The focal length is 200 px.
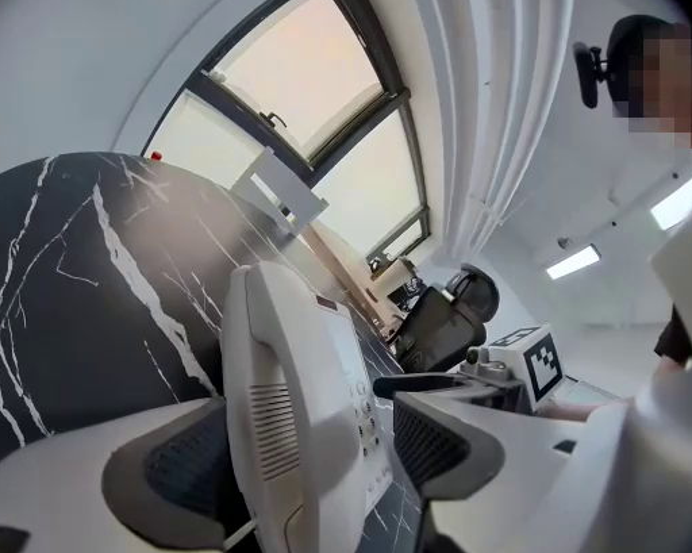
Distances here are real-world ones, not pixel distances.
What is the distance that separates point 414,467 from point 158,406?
0.446 ft

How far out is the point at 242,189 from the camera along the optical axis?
0.705 m

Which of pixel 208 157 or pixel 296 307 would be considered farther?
pixel 208 157

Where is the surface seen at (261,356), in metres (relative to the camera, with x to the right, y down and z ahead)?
(-0.046, 0.044, 0.102)

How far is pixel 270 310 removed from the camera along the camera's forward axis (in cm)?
10.3

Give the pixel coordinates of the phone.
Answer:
[293,425]

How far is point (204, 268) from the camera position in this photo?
19.4 cm

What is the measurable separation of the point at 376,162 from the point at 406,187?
0.616 meters

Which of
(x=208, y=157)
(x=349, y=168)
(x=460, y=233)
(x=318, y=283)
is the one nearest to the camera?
(x=318, y=283)

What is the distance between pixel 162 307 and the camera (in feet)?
0.395

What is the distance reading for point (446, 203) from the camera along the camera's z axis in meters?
2.125

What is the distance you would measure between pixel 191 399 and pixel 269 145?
1222mm

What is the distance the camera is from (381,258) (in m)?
2.965

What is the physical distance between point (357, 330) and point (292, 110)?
119.4cm

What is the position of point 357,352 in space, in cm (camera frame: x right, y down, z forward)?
(1.4, 8.4, 21.8)

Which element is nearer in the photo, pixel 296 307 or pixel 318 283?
pixel 296 307

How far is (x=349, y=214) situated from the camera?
6.069 ft

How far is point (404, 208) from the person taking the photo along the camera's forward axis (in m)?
2.364
